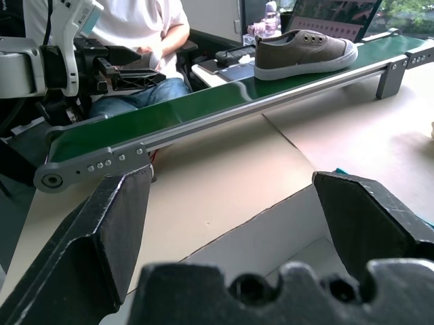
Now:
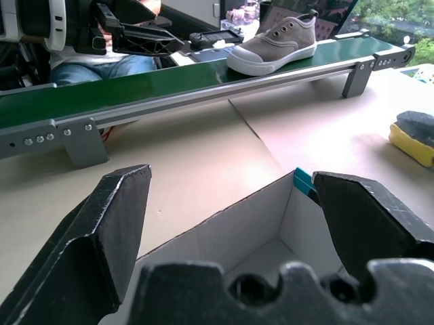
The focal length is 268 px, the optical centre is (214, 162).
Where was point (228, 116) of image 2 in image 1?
[263, 129]
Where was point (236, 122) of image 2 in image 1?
[271, 134]
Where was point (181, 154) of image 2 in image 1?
[222, 168]
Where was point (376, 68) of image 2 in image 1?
[410, 66]
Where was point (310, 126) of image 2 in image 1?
[346, 131]
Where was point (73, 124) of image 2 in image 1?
[126, 150]
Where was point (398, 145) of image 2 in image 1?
out of view
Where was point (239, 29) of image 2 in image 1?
hidden
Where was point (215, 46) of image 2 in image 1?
[241, 61]
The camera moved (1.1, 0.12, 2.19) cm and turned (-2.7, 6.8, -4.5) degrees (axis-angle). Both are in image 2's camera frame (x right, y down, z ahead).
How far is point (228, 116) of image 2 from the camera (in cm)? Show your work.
In image 1: (263, 129)
Lens distortion: small
Corrected for the turn = (263, 129) rotated by (2.7, -6.8, 4.5) degrees = (234, 119)
Disparity in x = 234 - 228 = 6 px, too small to triangulate
Estimated depth ≈ 43.1 cm
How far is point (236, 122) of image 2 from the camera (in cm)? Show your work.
In image 1: (271, 134)
Lens distortion: small
Corrected for the turn = (271, 134) rotated by (2.7, -6.8, 4.5) degrees = (241, 125)
Disparity in x = 241 - 236 = 5 px, too small to triangulate
Estimated depth ≈ 41.7 cm
